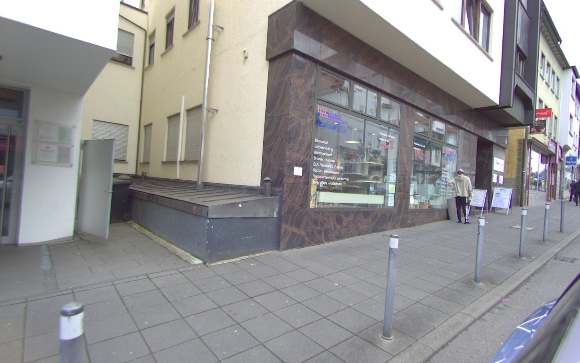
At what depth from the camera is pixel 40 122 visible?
18.6 ft

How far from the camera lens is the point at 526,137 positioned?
16.1 m

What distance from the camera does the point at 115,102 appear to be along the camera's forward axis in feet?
41.9

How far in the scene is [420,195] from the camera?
10253 mm

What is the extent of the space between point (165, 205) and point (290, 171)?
2.72 m

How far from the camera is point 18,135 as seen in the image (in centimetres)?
569

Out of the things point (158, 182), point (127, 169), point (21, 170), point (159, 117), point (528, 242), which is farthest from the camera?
point (127, 169)

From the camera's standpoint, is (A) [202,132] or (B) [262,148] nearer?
(B) [262,148]

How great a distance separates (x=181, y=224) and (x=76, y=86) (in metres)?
3.12

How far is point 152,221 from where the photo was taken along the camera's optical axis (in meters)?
6.64

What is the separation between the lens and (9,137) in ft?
17.9

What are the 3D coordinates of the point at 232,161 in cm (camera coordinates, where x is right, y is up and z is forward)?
(-123, 35, 691)

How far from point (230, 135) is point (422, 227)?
5.67 m

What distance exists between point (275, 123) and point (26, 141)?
4.63m

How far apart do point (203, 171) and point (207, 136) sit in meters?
0.90

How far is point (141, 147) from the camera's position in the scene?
12922 millimetres

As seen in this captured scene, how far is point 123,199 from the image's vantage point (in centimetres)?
782

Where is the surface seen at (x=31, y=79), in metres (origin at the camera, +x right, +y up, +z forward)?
(-4.46, 1.66, 5.26)

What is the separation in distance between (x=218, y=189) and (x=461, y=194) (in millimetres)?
7606

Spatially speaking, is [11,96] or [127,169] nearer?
[11,96]

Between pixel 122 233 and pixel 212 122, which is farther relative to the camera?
pixel 212 122

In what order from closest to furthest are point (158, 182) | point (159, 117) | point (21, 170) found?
point (21, 170), point (158, 182), point (159, 117)

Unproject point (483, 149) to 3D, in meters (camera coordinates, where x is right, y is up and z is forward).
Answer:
(8.76, 1.22, 13.28)
